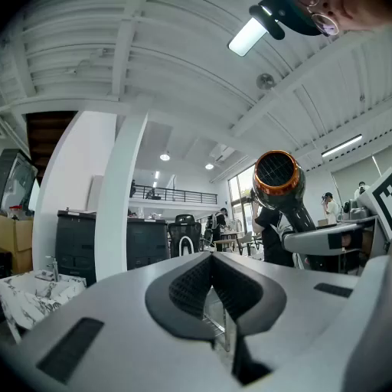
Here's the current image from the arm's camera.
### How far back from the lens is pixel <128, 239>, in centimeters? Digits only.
112.9

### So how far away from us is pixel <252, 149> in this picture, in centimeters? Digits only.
207.2

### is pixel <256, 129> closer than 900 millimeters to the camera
no

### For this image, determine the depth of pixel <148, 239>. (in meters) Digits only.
1.242

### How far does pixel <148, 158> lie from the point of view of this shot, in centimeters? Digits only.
632.7

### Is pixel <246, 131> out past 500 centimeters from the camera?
no

